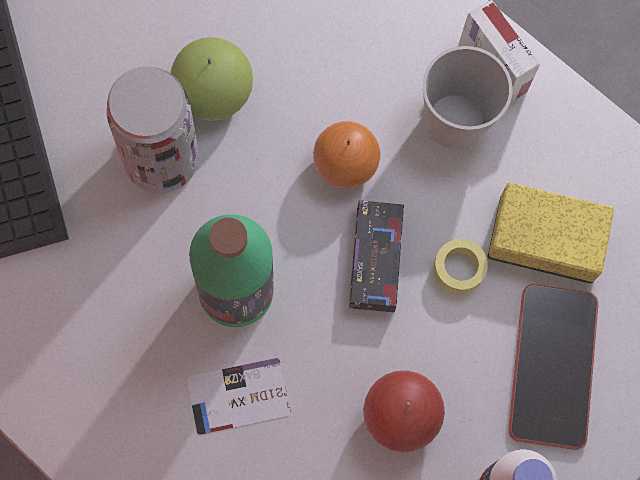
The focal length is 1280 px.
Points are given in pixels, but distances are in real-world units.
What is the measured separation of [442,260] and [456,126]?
125 mm

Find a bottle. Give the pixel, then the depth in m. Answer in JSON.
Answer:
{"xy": [233, 269], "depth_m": 1.033}

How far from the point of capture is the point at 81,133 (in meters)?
1.220

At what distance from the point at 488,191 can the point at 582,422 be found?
23.4 centimetres

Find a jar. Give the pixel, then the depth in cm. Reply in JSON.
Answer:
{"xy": [153, 129], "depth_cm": 107.1}

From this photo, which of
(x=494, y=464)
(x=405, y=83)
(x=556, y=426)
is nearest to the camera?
(x=494, y=464)

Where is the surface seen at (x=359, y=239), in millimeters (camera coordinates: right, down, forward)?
(36, 0, 1174)

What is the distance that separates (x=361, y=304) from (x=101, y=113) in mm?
313

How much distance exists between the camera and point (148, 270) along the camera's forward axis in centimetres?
118.4

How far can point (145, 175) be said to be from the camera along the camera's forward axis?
1154 mm

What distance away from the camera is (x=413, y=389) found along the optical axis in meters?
1.095

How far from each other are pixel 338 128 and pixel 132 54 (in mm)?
227

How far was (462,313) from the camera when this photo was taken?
3.874ft

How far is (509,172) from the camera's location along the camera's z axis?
1.221 m

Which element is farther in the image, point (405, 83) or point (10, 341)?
point (405, 83)

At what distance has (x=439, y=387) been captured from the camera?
1.160 meters

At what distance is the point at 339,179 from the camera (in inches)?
46.13

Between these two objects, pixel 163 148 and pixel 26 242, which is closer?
pixel 163 148

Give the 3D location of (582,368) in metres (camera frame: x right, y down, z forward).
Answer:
(0.239, 0.117, 1.161)
